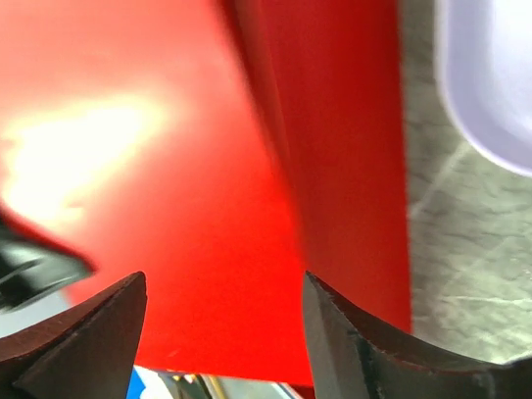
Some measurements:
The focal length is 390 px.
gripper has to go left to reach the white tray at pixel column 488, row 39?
no
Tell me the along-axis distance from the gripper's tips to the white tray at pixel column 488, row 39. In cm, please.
around 4.3cm
